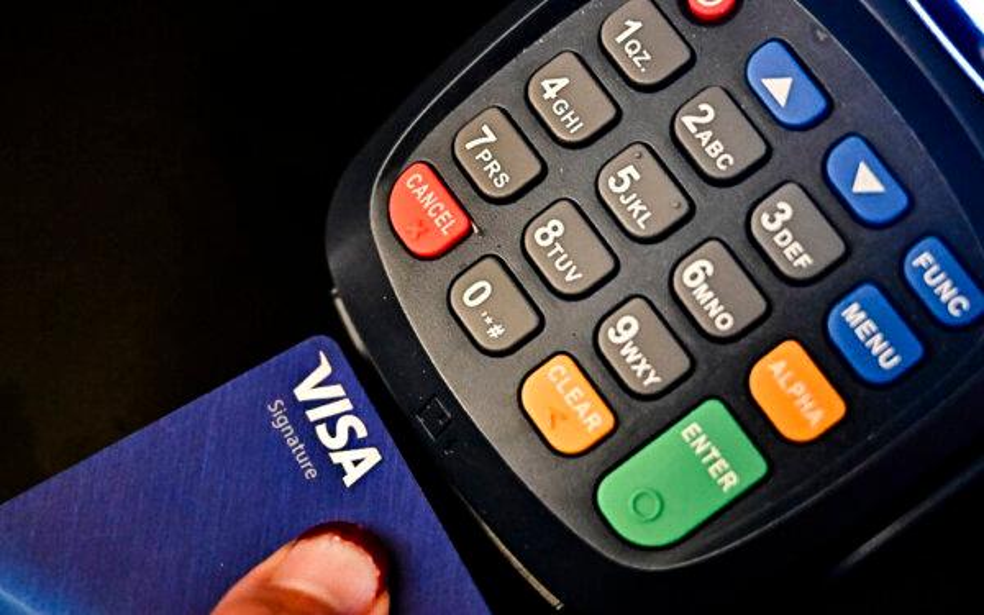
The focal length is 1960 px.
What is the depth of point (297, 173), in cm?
34.7
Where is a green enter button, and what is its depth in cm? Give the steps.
Pixel: (681, 478)
Edge pixels: (612, 525), (745, 435)
Span in the image = sqrt((745 - 612)^2 + (525 - 435)^2) = 161 px
Physical span ≈ 2.4 cm
Distance from the camera = focal length * physical span / span in the image = 1960 * 2.4 / 161 = 29.2 cm
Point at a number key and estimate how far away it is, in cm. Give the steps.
Pixel: (642, 194)
Edge pixels: (615, 156), (668, 230)
Span in the image = sqrt((668 - 615)^2 + (230 - 156)^2) = 91 px
Physical span ≈ 1.4 cm
Distance from the camera = focal length * physical span / span in the image = 1960 * 1.4 / 91 = 30.2 cm
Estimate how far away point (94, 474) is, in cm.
32.5
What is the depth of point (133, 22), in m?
0.35
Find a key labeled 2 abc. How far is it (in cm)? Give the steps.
Pixel: (719, 136)
Edge pixels: (689, 102), (748, 171)
Span in the image = sqrt((748 - 689)^2 + (171 - 102)^2) = 91 px
Physical span ≈ 1.4 cm
Distance from the camera = focal length * physical span / span in the image = 1960 * 1.4 / 91 = 30.2 cm
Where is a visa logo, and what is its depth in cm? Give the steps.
Pixel: (340, 423)
Edge pixels: (318, 353), (363, 476)
Span in the image = sqrt((363 - 318)^2 + (476 - 353)^2) = 131 px
Physical span ≈ 2.1 cm
Distance from the camera = focal length * physical span / span in the image = 1960 * 2.1 / 131 = 31.4 cm
